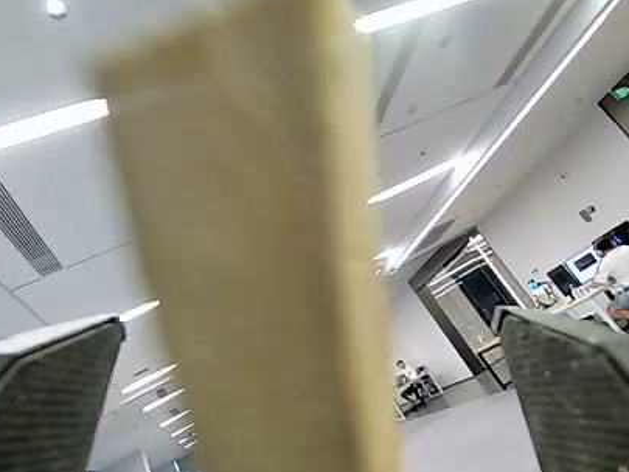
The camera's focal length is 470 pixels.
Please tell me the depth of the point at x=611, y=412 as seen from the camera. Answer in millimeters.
62 millimeters
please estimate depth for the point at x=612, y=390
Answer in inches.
2.4 inches
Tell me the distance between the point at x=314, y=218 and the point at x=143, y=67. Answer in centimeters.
2.9 centimeters
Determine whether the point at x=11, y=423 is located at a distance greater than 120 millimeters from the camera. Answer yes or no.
No
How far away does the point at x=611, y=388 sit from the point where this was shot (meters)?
0.062 meters
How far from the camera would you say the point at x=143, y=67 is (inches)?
2.5 inches
